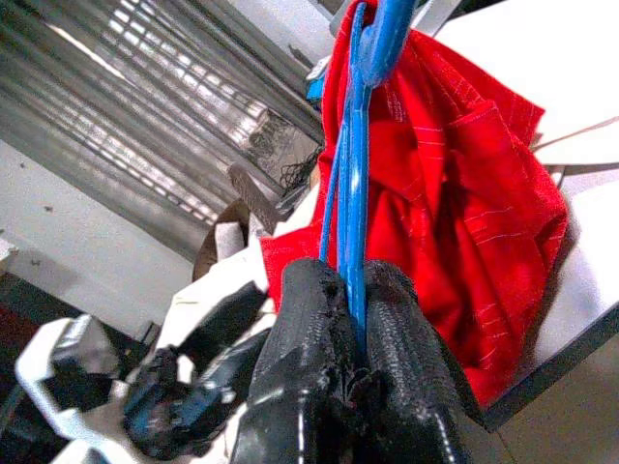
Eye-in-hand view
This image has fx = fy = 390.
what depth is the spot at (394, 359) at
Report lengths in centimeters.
It's 6 centimeters away.
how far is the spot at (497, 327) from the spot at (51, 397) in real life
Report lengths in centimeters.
Around 25 centimeters.
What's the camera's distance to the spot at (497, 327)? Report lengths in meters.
Roughly 0.22 meters.
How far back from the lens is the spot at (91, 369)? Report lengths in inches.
Roughly 9 inches from the viewpoint.
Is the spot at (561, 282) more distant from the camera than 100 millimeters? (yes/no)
Yes
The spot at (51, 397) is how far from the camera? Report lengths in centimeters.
Looks like 21 centimeters.
